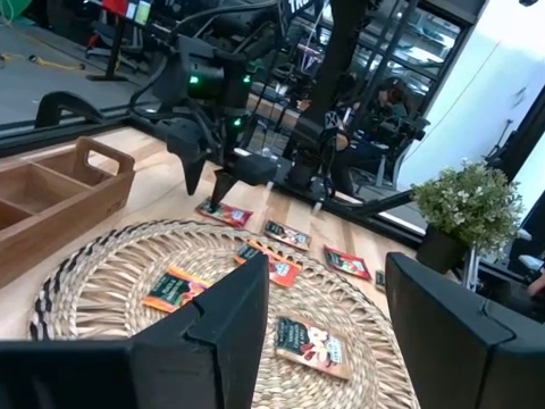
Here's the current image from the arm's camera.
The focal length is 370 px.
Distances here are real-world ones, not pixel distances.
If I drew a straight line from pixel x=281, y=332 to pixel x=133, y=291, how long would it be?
about 0.138 m
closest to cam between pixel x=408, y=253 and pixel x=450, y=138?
pixel x=408, y=253
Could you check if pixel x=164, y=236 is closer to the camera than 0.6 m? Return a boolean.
true
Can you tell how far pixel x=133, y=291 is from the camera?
about 0.331 m
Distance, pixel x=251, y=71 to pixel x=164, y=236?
about 0.232 m
